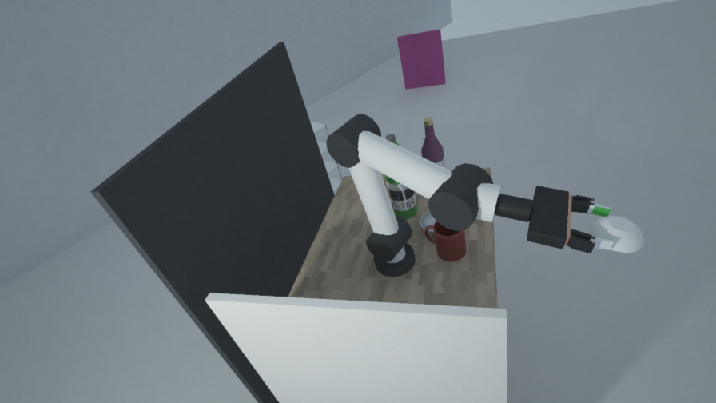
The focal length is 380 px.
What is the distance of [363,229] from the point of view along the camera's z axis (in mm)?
1361

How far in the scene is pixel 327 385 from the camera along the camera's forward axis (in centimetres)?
98.5

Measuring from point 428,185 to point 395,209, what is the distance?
54.8 centimetres

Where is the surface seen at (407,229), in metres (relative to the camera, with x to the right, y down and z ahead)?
(0.145, 0.081, 1.119)

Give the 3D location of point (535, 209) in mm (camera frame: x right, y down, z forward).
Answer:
(336, 16, 723)

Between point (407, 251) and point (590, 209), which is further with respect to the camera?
point (407, 251)

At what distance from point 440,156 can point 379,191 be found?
0.391 meters

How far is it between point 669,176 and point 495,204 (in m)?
2.087

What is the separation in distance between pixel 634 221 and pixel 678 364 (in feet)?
2.596

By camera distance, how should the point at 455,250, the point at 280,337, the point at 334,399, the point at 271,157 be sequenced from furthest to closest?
1. the point at 271,157
2. the point at 455,250
3. the point at 334,399
4. the point at 280,337

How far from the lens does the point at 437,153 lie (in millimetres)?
1297

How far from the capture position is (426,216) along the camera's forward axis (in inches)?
51.05

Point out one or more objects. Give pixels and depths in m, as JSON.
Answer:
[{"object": "bowl", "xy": [618, 233], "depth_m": 0.665}, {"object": "mug", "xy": [447, 244], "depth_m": 1.105}]

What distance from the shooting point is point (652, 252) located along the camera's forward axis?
1797 millimetres

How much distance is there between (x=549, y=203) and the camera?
0.734 m

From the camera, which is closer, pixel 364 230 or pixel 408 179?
pixel 408 179

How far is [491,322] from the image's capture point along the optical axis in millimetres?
669

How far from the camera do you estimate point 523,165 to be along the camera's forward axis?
256.1cm
